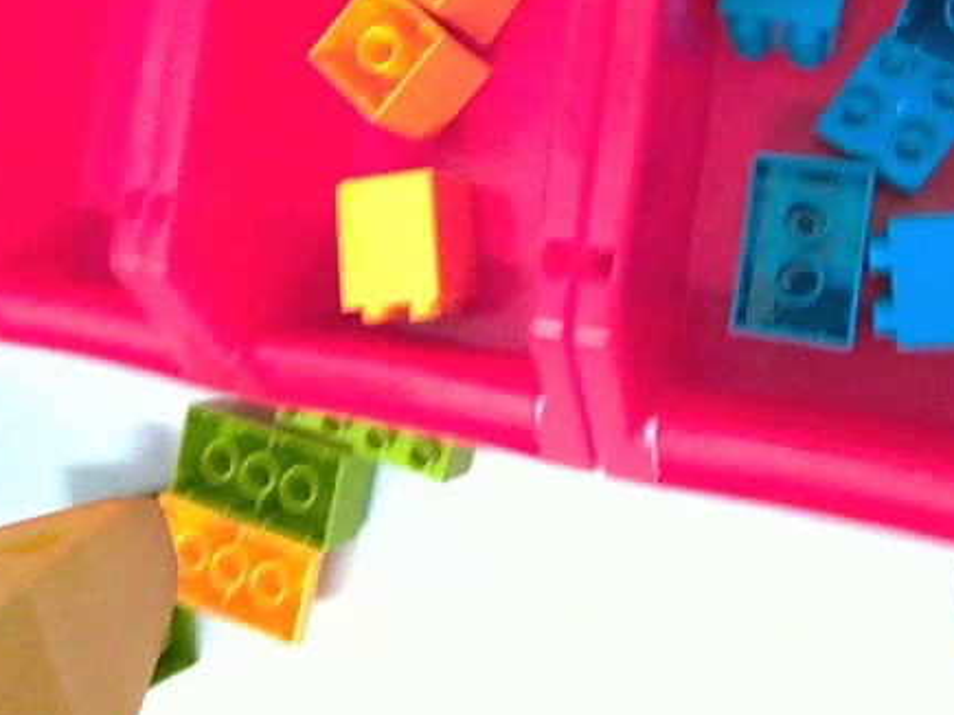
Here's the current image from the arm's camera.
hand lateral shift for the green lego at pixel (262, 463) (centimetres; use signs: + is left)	10.1
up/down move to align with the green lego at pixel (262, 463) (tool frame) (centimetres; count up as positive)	-12.2
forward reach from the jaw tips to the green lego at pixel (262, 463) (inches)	5.9
